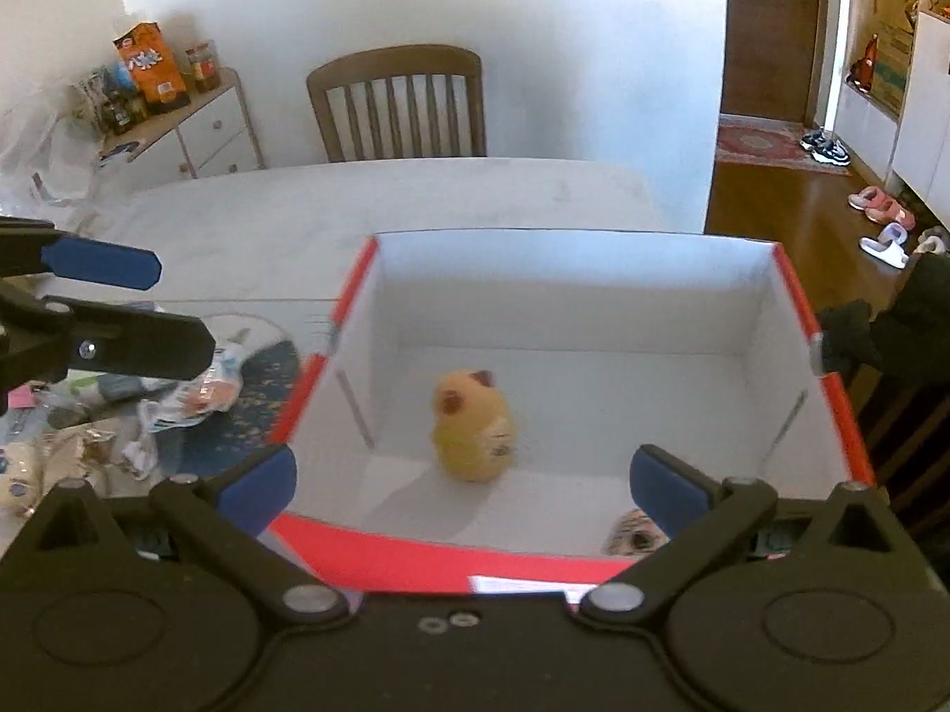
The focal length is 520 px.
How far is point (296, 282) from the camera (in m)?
0.508
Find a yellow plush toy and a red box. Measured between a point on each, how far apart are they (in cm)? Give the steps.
Yellow plush toy: at (474, 433), depth ≈ 28.1 cm
Red box: at (845, 409), depth ≈ 20.0 cm
Offset in the image plane ≈ 18.0 cm
Depth offset = 28.1 - 20.0 = 8.1 cm
Distance = √(offset in the image plane² + depth offset²) = √(18.0² + 8.1²) = 19.7 cm
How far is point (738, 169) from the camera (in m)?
2.115
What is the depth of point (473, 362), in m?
0.399
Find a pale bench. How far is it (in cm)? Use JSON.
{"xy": [407, 200], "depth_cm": 60.3}
